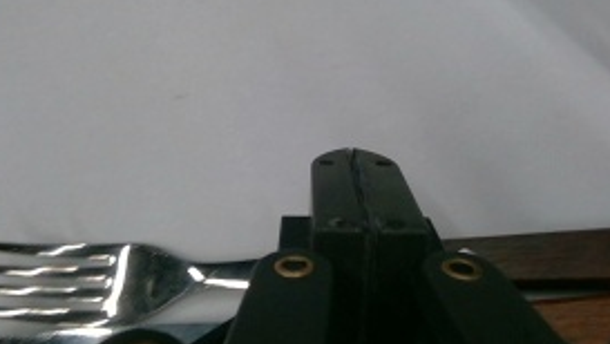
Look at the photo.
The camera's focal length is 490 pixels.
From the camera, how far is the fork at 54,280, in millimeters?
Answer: 144
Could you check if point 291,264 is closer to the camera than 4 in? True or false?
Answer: true
